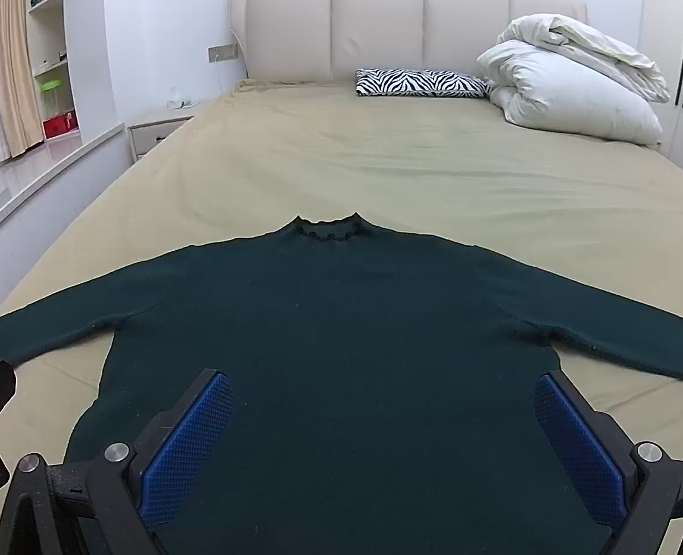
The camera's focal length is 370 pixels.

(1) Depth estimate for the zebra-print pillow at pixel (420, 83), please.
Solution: 1.62 m
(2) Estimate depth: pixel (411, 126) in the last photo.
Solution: 1.15 m
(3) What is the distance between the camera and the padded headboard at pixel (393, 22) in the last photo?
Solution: 1.66 m
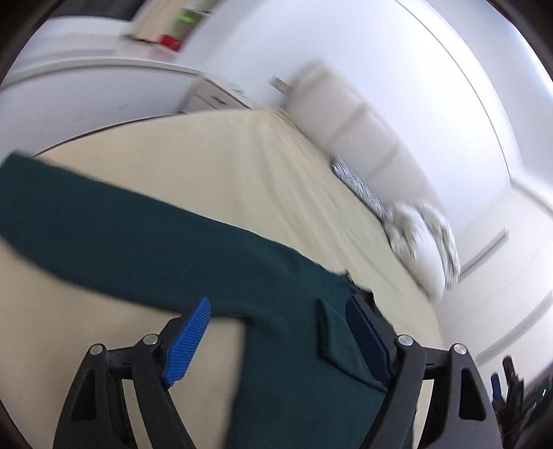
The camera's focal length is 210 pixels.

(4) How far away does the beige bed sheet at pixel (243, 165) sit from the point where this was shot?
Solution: 0.44 m
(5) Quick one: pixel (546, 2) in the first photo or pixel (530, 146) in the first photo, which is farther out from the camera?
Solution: pixel (546, 2) in the first photo
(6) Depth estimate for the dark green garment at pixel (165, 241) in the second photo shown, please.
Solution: 0.19 m
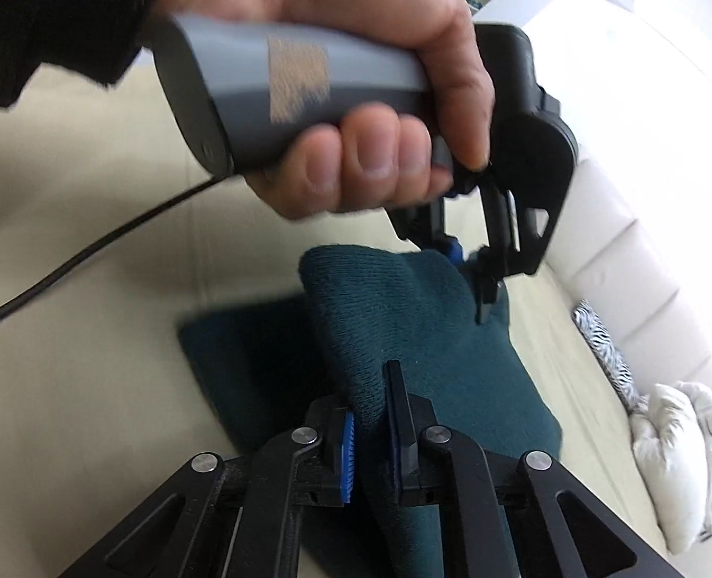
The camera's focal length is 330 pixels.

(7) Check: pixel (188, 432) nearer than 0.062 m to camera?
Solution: no
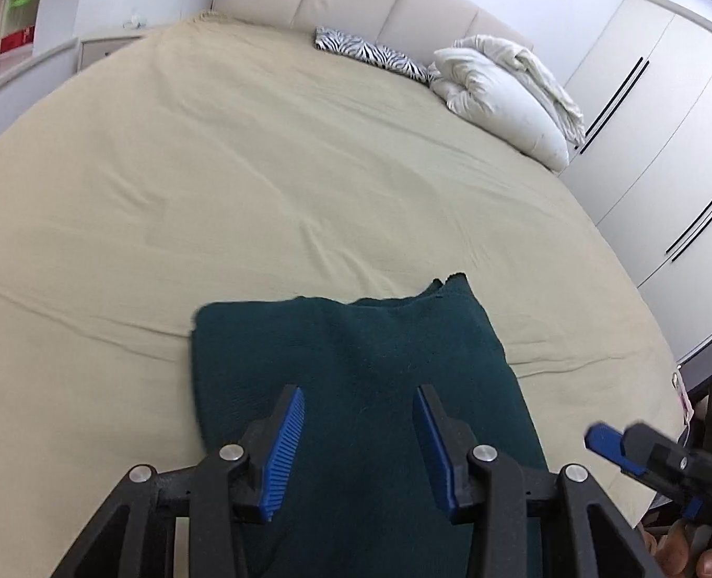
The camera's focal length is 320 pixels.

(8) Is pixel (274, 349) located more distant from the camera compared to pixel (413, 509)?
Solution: yes
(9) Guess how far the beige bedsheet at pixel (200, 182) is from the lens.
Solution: 0.28 m
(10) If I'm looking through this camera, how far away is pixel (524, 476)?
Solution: 0.06 m
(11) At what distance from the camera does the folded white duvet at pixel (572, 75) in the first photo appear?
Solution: 1.08 m
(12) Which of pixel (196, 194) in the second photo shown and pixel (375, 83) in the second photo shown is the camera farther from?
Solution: pixel (375, 83) in the second photo shown
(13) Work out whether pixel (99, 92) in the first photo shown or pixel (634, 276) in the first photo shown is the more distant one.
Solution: pixel (99, 92) in the first photo shown
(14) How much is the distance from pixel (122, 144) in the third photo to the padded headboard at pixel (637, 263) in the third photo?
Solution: 1.95 m
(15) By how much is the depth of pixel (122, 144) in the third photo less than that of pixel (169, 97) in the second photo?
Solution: 0.91 m
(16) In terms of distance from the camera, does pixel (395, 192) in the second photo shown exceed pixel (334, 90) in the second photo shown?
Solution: yes
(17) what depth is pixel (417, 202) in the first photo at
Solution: 0.71 m
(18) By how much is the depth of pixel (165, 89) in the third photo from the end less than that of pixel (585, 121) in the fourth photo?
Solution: 0.50 m
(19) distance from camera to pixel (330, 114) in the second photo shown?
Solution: 1.45 m
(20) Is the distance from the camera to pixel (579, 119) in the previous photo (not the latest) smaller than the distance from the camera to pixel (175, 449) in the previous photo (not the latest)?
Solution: no
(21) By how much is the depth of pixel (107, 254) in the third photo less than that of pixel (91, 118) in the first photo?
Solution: 1.66 m
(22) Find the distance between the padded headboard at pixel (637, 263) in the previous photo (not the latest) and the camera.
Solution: 1.24 m
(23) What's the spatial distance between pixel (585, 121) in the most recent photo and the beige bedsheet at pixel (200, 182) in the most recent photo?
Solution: 2.32 m
